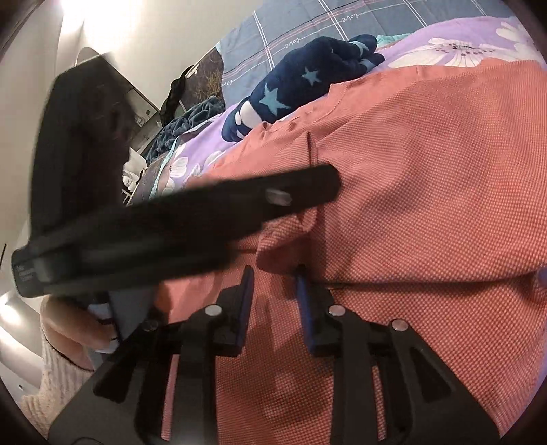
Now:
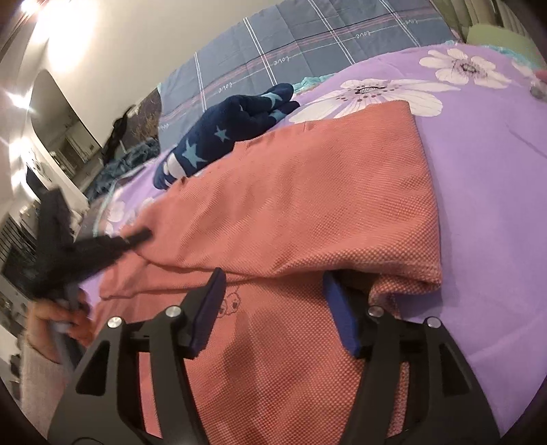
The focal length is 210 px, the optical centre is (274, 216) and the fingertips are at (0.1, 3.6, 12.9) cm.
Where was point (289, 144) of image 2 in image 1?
[403, 86]
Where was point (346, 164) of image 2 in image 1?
[486, 114]
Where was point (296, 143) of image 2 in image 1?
[413, 84]
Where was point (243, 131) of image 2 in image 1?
[337, 74]
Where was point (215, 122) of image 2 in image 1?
[303, 62]
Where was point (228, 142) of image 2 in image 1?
[319, 85]
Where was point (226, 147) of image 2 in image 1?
[316, 91]
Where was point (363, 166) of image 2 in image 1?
[509, 119]
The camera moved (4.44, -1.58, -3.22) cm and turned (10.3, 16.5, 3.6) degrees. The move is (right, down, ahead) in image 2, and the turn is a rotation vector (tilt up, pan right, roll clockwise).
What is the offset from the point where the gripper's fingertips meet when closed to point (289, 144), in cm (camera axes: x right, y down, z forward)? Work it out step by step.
Same point in image 1: (403, 86)
Lens distortion: too large to triangulate
Depth by eye ≈ 19.7 cm
Right of the camera ≈ 1.4 cm
Down from the camera ≈ -7.0 cm
Offset = (right, down, depth) - fingertips = (1.4, -7.0, 19.7) - (0.1, 3.6, 12.9) = (1.3, -10.6, 6.8) cm
Would the fingertips close on that exact spot? no
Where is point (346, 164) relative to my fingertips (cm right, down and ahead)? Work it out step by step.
Same point in image 1: (486, 114)
Lens distortion: too large to triangulate
Depth by eye ≈ 14.0 cm
Right of the camera ≈ 5.1 cm
Down from the camera ≈ -3.7 cm
Offset = (right, down, depth) - fingertips = (5.1, -3.7, 14.0) - (0.1, 3.6, 12.9) = (5.0, -7.3, 1.1) cm
Would the fingertips close on that exact spot? no
